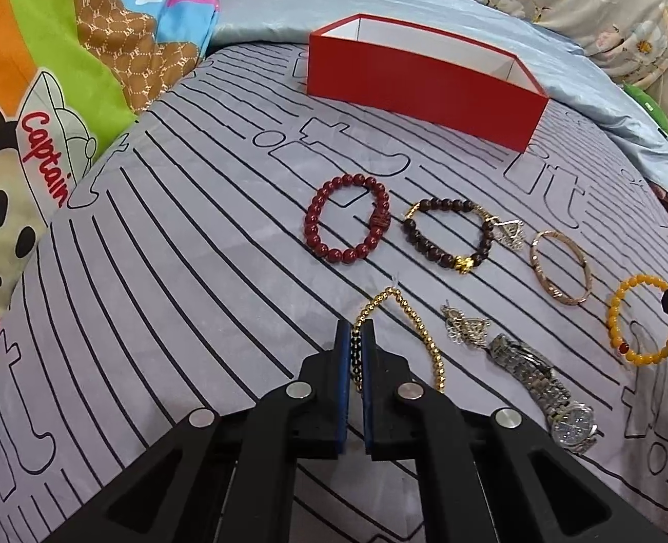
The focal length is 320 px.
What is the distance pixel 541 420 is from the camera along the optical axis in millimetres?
122

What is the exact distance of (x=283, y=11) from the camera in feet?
1.353

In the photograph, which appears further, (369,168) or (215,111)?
(215,111)

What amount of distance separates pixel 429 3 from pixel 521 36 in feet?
1.027

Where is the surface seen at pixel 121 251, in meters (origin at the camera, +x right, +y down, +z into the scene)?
(-0.130, -0.010, 0.161)

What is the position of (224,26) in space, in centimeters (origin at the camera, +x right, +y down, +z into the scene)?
(-17.6, -36.5, 35.2)

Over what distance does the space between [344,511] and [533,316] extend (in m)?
0.144

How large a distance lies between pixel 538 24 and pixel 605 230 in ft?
3.962

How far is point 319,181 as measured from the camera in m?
0.203

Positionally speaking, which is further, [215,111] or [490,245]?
[215,111]

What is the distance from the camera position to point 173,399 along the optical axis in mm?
121

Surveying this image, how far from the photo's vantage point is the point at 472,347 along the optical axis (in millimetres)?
145

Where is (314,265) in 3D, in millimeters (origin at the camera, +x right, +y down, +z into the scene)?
(-11, -3, 168)

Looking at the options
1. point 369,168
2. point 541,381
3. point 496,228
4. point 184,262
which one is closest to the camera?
point 541,381

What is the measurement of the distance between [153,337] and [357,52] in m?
0.267

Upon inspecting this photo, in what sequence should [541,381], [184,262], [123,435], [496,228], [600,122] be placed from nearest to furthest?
[123,435] < [541,381] < [184,262] < [496,228] < [600,122]

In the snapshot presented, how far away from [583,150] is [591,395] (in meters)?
0.320

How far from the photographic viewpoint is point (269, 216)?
0.184 metres

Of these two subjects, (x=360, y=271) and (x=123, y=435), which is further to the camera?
(x=360, y=271)

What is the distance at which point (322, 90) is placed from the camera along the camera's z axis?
27.1cm

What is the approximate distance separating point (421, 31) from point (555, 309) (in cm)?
38.5

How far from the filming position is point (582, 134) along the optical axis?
0.312 m

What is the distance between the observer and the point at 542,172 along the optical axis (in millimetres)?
238
